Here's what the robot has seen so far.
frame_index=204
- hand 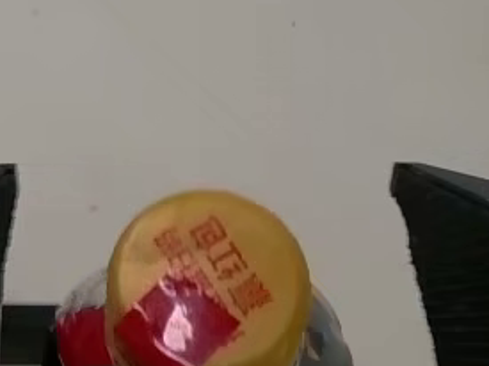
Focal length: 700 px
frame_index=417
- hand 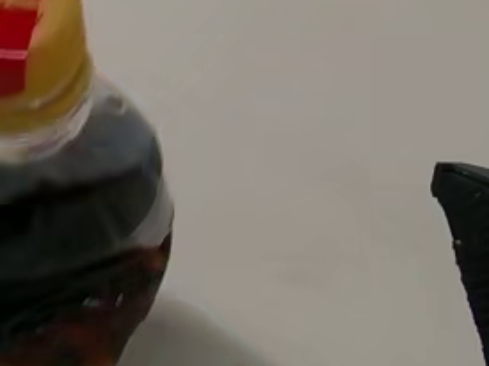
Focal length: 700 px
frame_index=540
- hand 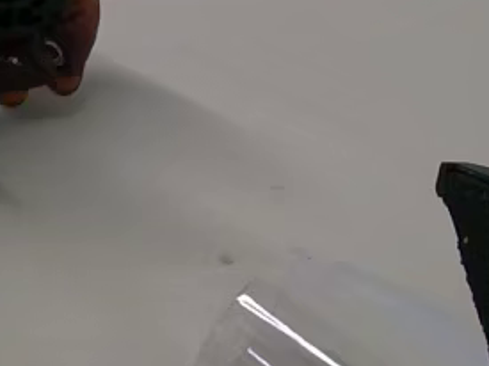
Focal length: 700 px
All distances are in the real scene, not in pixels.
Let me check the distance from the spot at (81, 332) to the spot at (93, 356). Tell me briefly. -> 10 millimetres or so.
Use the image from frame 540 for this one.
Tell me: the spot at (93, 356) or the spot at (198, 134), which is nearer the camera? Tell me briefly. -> the spot at (93, 356)
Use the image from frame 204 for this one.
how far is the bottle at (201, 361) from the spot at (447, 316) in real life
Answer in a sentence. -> I get 33 millimetres.
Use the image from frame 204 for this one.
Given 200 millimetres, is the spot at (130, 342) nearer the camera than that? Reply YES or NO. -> YES
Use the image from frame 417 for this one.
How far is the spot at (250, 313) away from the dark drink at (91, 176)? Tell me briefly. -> 141 millimetres or so.
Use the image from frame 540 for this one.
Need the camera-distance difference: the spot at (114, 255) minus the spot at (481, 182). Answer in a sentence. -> I'd say 166 millimetres.
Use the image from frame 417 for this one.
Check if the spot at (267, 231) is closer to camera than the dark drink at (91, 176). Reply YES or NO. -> NO
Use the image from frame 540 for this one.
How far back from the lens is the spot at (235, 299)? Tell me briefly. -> 257 millimetres.
